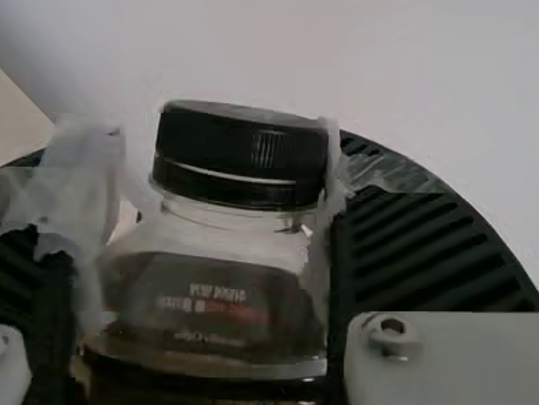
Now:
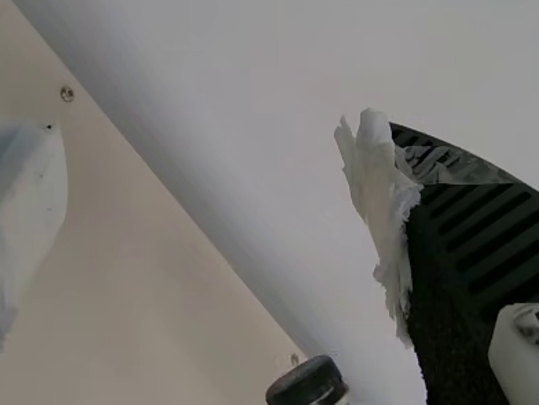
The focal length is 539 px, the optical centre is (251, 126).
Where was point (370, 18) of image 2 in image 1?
out of view
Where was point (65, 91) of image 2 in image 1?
out of view
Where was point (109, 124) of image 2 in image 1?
out of view
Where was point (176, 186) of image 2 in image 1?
out of view
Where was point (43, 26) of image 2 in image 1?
out of view
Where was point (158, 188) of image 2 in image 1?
out of view
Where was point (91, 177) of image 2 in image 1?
out of view
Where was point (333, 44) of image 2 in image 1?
out of view
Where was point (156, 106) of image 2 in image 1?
out of view
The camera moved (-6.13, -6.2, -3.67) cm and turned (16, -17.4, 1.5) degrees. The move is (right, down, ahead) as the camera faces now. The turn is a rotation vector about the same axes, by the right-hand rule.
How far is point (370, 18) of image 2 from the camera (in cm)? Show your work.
In image 1: out of view, so can't triangulate
Estimated depth ≈ 42.0 cm
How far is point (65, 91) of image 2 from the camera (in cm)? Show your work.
In image 1: out of view, so can't triangulate
Estimated depth ≈ 44.7 cm
